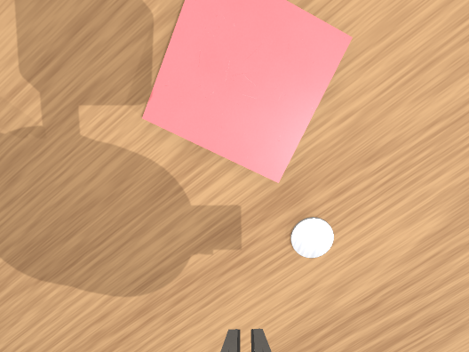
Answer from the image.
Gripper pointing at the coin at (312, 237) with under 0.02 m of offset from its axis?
no
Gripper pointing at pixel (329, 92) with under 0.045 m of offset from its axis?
no
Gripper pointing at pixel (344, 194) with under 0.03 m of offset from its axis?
no
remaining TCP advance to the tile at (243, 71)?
6 cm
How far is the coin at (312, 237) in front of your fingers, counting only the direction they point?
6 cm
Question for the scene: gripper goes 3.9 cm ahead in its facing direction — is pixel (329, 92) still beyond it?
yes
